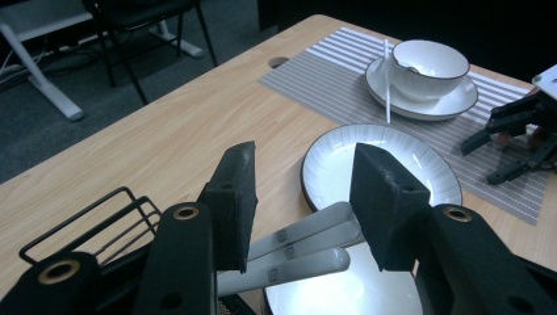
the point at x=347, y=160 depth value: 37.8 centimetres.
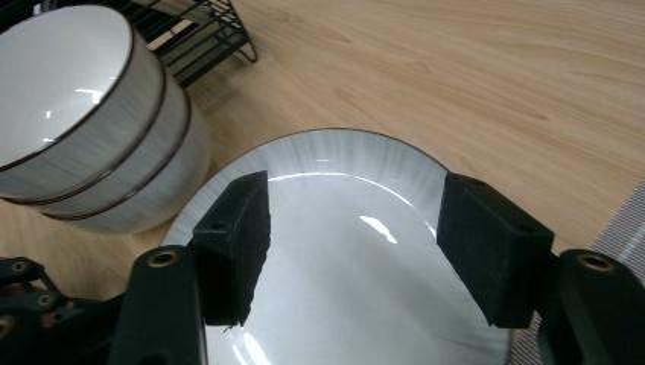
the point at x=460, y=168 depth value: 21.2 centimetres.
